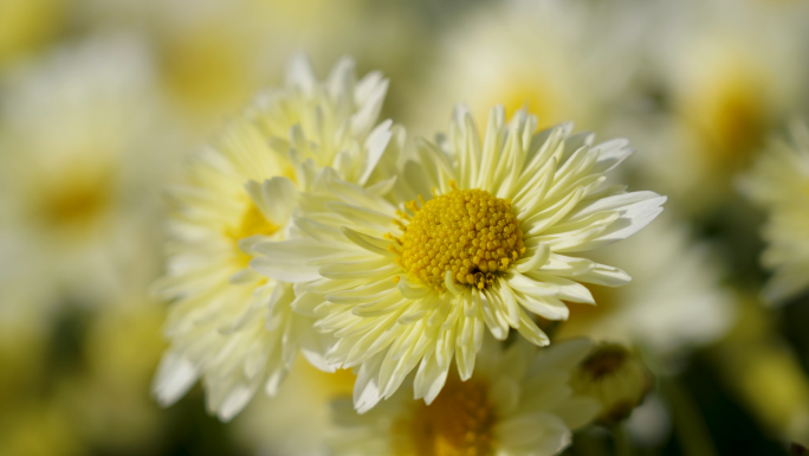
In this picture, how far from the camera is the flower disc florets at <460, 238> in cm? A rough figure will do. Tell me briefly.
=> Roughly 11 centimetres from the viewpoint.
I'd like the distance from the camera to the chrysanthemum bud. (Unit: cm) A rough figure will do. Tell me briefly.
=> That's 12 centimetres.
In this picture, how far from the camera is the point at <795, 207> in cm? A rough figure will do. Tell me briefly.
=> About 14 centimetres from the camera.
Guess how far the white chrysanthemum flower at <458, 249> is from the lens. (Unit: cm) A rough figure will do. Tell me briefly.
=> 11 centimetres.
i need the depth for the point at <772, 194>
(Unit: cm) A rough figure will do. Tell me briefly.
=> 15 centimetres from the camera.
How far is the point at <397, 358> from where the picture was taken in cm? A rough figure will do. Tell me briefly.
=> Maybe 11 centimetres.
